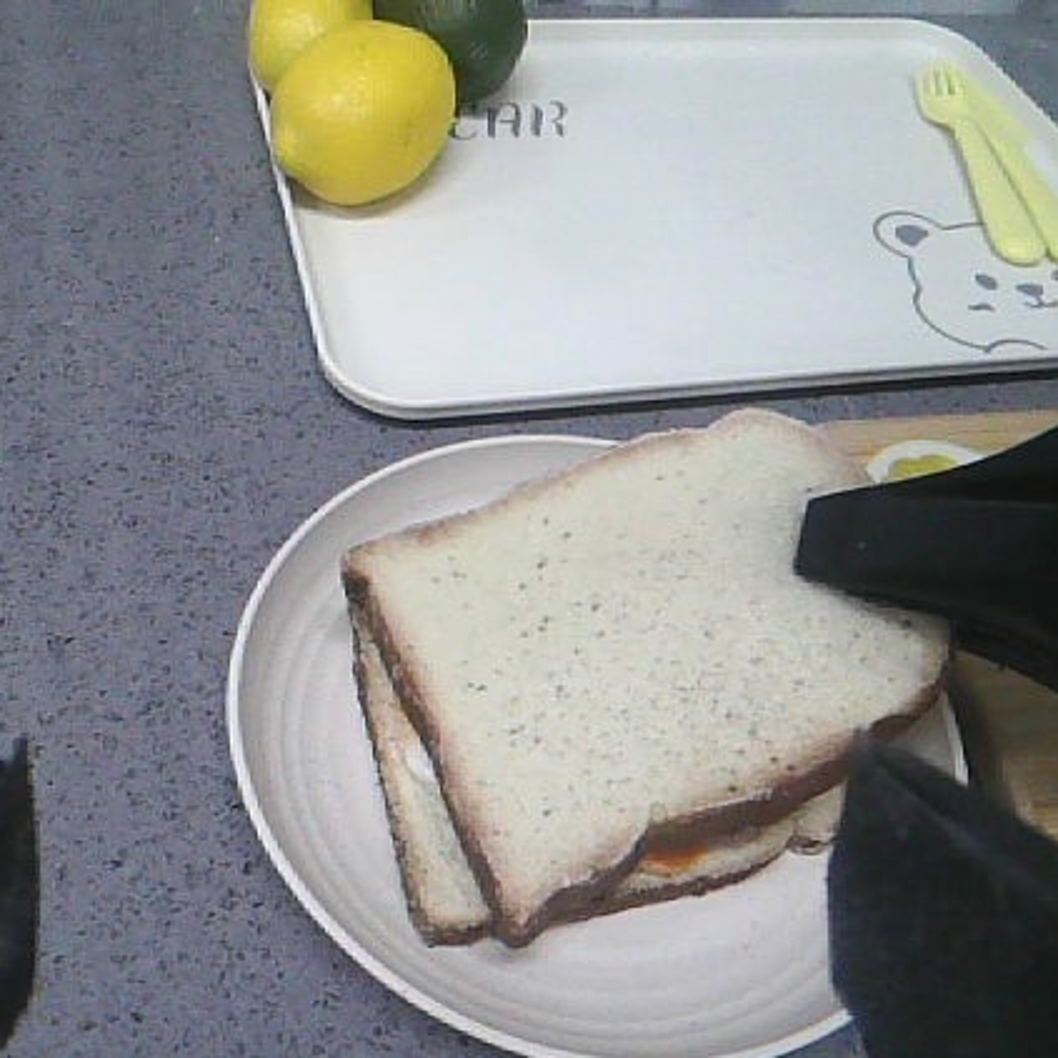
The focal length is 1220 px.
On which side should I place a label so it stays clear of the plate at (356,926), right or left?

right

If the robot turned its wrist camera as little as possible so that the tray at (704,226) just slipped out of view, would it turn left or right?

left

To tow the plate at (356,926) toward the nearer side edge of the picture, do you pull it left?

yes

